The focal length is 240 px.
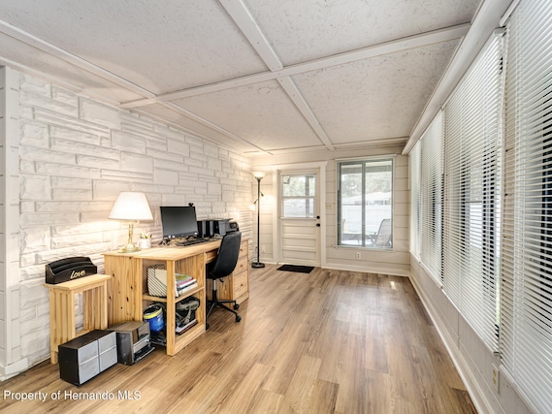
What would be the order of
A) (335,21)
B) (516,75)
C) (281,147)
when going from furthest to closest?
(281,147) > (335,21) > (516,75)

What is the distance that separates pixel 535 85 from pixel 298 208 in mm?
4132

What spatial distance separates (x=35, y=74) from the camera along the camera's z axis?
186 cm

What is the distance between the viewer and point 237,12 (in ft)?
4.20

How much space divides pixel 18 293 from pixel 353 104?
10.9 feet

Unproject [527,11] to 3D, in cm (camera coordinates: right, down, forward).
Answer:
(111, -87, 107)

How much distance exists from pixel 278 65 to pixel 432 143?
200 cm

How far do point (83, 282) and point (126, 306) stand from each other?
437 millimetres

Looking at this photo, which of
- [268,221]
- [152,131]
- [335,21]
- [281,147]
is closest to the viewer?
[335,21]

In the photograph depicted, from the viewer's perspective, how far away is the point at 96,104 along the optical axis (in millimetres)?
2303

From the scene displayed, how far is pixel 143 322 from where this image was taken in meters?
2.10

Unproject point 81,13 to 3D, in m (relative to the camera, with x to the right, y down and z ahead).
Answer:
(-1.05, -1.05, 1.29)

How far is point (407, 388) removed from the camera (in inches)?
65.6

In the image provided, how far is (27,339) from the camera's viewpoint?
1.85 metres

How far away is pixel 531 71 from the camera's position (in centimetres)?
104

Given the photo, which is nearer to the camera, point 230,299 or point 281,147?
point 230,299

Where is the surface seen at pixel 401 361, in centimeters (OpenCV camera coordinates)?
(101, 125, 195)

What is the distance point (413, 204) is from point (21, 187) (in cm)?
456

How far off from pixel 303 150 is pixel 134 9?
11.8ft

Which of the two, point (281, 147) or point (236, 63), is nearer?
point (236, 63)

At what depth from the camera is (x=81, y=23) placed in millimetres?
1364

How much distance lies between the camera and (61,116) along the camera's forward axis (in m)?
2.05

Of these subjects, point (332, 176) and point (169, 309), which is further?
point (332, 176)
